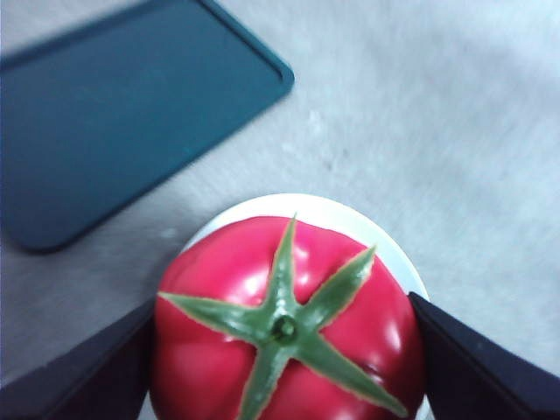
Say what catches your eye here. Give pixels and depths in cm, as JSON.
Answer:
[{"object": "tomato", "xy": [289, 324], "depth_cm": 10.1}, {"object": "plate", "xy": [350, 213], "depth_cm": 30.8}]

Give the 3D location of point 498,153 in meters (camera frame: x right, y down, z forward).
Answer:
(0.216, -0.058, 0.407)

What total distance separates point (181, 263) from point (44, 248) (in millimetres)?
187

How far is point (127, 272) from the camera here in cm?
26.8

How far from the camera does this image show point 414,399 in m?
0.101

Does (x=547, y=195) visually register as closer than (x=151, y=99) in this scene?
No

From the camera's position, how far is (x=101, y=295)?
0.845 feet

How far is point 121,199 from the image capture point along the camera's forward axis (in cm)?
28.4

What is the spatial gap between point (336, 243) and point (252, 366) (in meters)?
0.042

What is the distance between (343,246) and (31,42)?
13.74 inches

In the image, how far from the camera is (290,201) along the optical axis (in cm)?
30.4

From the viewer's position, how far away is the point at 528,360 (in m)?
0.308

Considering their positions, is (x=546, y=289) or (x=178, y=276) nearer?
(x=178, y=276)

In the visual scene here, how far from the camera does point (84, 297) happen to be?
10.01 inches

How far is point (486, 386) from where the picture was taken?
0.260 feet

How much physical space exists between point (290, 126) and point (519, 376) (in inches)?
12.02

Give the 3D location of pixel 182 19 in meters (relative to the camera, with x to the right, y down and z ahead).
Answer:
(-0.100, -0.183, 0.383)

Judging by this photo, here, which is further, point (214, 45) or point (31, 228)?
point (214, 45)
